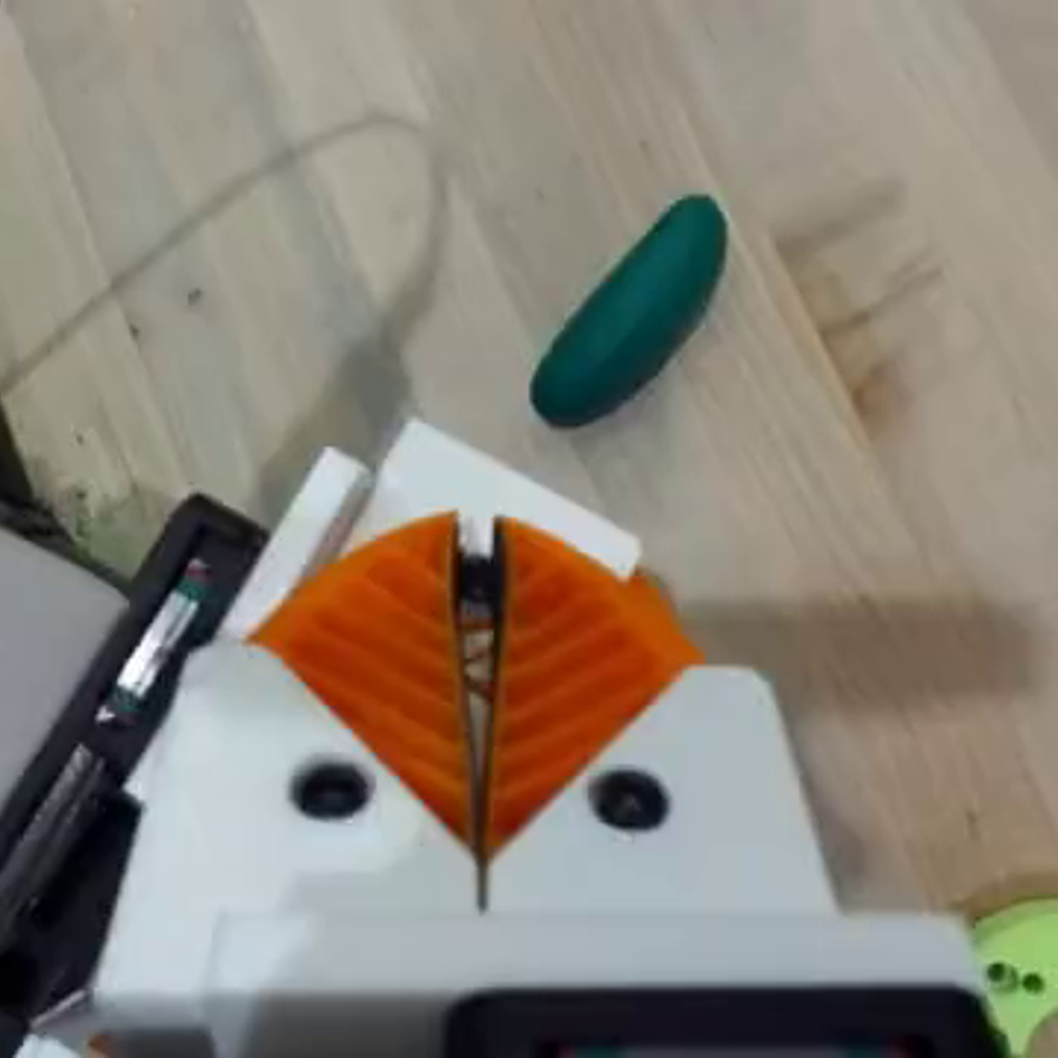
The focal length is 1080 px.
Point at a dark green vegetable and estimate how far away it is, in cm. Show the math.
Location: (627, 333)
Edge pixels: (549, 423), (722, 215)
Apparent size = √((722 - 549)² + (423 - 215)²) = 271 px
Actual size ≈ 8.9 cm
Distance from the camera = focal length × actual size / apparent size = 1080 × 8.9 / 271 = 35.5 cm
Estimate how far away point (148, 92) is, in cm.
41.8
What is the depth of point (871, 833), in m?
0.354
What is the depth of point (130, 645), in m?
0.190
